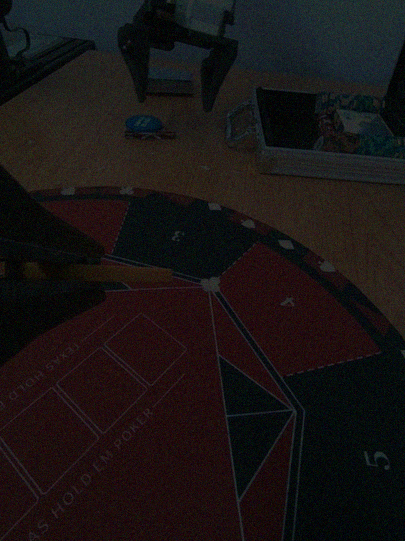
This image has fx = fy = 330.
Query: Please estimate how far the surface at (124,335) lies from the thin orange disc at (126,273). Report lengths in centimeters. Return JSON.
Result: {"value_cm": 14.8}
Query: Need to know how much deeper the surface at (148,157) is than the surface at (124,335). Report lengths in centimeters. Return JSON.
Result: {"value_cm": 17.5}
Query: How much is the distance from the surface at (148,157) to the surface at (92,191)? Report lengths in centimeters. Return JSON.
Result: {"value_cm": 9.6}
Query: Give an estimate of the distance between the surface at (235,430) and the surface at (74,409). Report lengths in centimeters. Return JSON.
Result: {"value_cm": 9.5}
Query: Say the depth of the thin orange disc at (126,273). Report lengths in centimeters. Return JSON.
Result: {"value_cm": 9.1}
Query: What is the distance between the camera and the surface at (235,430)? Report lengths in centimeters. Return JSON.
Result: {"value_cm": 19.0}
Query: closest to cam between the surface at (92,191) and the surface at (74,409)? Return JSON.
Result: {"value": "surface at (74,409)"}
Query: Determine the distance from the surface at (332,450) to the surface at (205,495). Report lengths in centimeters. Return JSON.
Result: {"value_cm": 7.6}
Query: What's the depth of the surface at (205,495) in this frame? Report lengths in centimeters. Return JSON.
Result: {"value_cm": 16.7}
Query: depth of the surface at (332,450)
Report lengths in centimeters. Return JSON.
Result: {"value_cm": 18.5}
